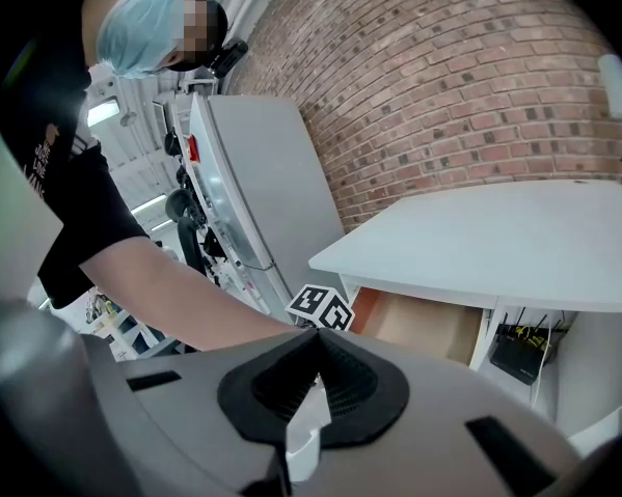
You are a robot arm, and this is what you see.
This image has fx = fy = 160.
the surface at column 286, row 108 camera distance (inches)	27.6
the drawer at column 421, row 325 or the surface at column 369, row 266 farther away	drawer at column 421, row 325
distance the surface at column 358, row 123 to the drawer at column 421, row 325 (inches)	34.1
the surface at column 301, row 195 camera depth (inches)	30.3
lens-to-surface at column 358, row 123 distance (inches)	24.9
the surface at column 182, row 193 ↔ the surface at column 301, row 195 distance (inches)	23.0
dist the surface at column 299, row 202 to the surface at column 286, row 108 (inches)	22.1
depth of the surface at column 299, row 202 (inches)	30.0
